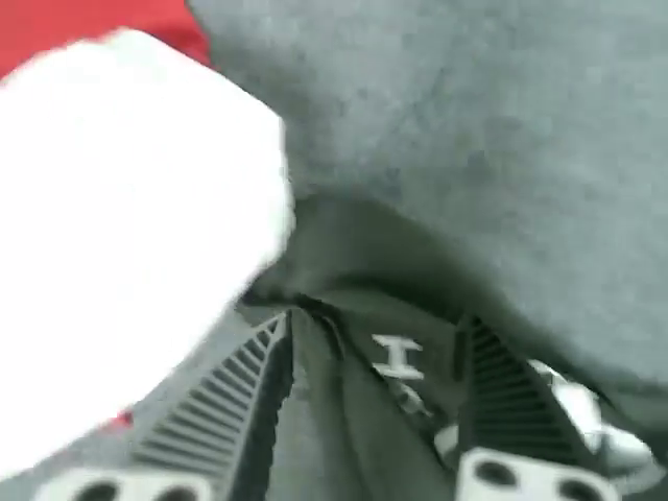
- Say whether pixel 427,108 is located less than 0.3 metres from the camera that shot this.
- Yes.
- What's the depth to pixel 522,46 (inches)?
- 7.4 inches.
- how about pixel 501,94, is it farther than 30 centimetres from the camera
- No.
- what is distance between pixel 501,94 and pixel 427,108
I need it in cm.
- 3.0 centimetres.
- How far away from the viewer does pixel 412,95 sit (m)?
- 0.201 metres.
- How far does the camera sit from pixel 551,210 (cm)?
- 20.4 centimetres.
